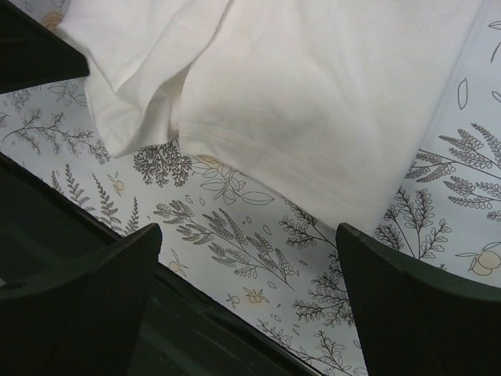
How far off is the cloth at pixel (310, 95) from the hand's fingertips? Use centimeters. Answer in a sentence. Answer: The separation between the fingertips and the cloth at pixel (310, 95) measures 7.8 cm.
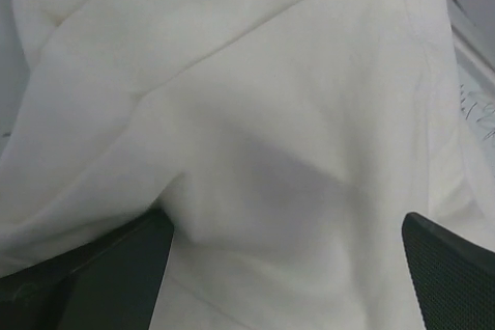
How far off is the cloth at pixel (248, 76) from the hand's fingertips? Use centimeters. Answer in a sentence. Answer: The separation between the fingertips and the cloth at pixel (248, 76) measures 5.5 cm.
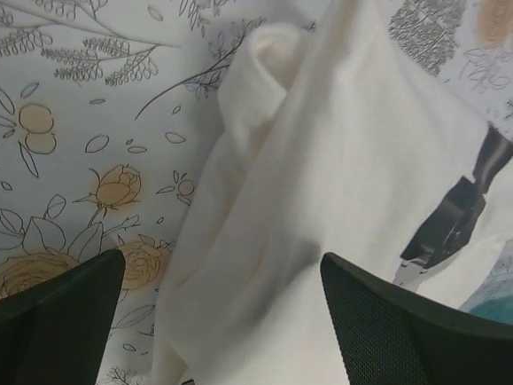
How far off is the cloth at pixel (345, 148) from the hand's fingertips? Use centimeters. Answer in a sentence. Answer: The separation between the fingertips and the cloth at pixel (345, 148) measures 6.7 cm.
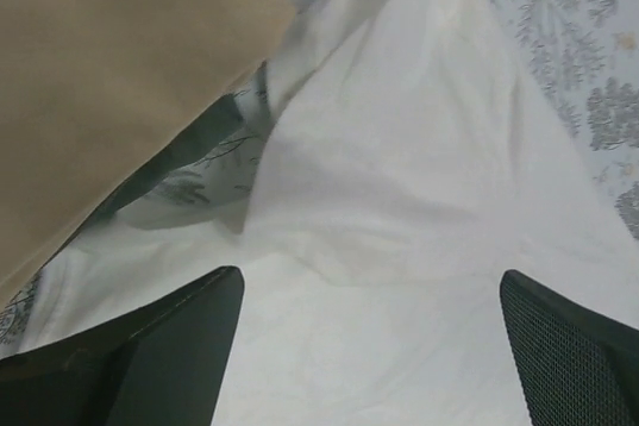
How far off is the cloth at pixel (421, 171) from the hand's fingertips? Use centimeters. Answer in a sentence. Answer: The separation between the fingertips and the cloth at pixel (421, 171) measures 15.4 cm.
